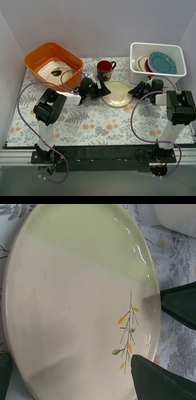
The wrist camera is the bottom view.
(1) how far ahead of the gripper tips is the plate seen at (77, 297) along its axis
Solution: about 2.5 inches
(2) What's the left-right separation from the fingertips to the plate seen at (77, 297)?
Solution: right by 0.2 inches
